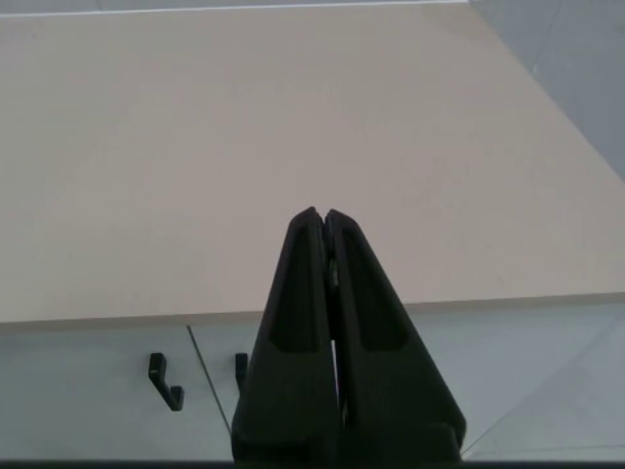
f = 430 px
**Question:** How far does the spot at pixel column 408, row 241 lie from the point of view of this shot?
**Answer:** Roughly 0.381m from the viewpoint.

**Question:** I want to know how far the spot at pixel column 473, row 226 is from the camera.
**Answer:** 0.396m, roughly.

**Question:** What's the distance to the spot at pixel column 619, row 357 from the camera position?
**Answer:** 1.110m or so.

